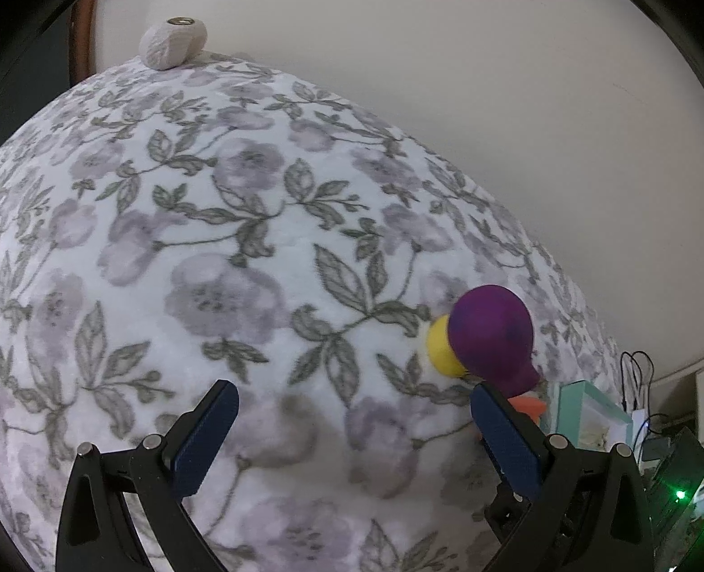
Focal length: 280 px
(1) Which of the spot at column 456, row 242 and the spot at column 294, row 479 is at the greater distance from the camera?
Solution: spot at column 456, row 242
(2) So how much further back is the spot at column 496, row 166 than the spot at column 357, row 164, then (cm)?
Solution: 6.4
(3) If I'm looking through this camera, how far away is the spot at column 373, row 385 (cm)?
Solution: 15.8
